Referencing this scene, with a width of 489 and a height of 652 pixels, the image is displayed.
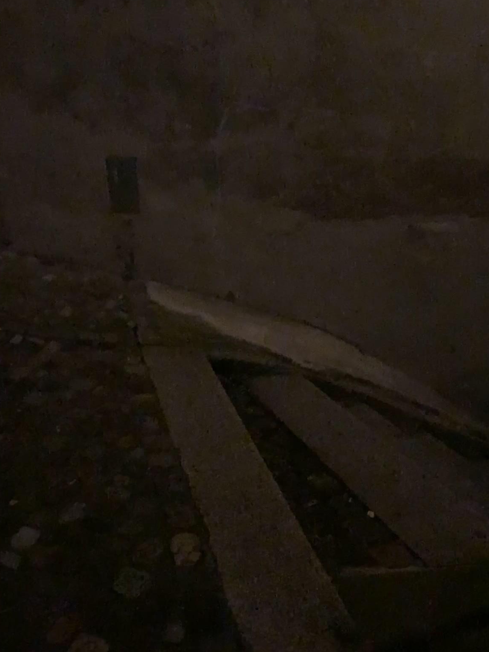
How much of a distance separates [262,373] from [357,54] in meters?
1.58

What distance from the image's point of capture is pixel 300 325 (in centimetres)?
375

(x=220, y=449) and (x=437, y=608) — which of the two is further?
(x=220, y=449)

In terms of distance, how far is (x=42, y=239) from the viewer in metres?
3.73

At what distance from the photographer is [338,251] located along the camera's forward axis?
3.57 m

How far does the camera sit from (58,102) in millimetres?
3450

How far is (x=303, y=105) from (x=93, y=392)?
1.73 meters

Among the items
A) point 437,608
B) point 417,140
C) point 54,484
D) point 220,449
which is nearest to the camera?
point 437,608

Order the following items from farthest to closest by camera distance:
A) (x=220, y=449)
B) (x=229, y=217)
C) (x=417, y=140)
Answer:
(x=229, y=217)
(x=417, y=140)
(x=220, y=449)

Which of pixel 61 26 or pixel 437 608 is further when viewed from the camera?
pixel 61 26

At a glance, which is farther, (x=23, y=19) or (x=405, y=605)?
(x=23, y=19)

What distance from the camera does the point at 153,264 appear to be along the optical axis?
12.3ft

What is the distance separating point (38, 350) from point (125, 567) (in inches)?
53.5

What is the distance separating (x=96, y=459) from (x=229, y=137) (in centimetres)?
187

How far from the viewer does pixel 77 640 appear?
1532 mm

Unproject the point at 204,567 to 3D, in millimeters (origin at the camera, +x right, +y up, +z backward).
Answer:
(-104, -630, -1799)

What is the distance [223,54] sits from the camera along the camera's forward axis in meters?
3.25

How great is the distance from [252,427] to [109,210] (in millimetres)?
1573

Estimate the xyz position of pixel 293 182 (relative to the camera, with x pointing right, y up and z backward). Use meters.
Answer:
(0.25, 0.74, -3.46)

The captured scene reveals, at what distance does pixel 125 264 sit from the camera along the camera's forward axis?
3755mm

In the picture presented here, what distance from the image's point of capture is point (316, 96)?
3.26 m

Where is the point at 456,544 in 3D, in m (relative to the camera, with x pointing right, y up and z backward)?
(0.65, -0.67, -2.11)

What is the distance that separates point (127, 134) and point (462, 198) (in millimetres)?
1738
